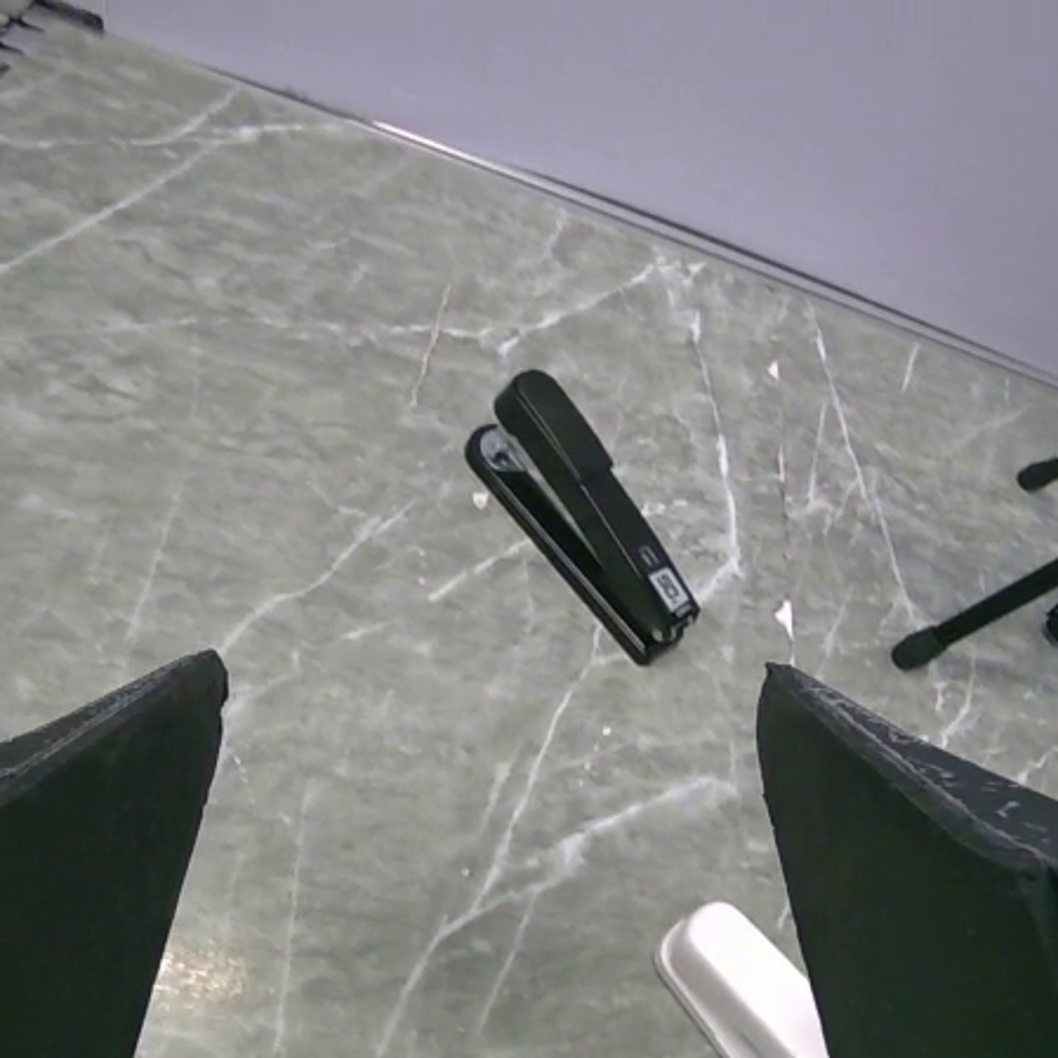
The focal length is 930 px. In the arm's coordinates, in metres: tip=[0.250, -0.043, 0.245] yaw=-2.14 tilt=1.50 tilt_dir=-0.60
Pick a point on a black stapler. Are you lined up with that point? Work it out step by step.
Black stapler: pixel (583, 524)
Where the gripper would land, going straight down: (289, 971)
Gap right in the picture ≈ 0.103 m
Gap up in the picture ≈ 0.203 m
Picture right, in the arm's axes = (cos(yaw), sin(yaw)) = (cos(-2.14), sin(-2.14)) = (-0.539, -0.842)
Picture up, in the arm's axes = (-sin(yaw), cos(yaw)) = (0.842, -0.539)
Move = gap right * picture right + gap up * picture up = 0.103 * (-0.539, -0.842) + 0.203 * (0.842, -0.539) = (0.115, -0.196) m
New position = tip + move = (0.250, -0.043) + (0.115, -0.196) = (0.365, -0.239) m
Length of the move = sqrt(0.115^2 + (-0.196)^2) = 0.227 m
Lined up (within 0.02 m)? 0.227 >= 0.02, so no
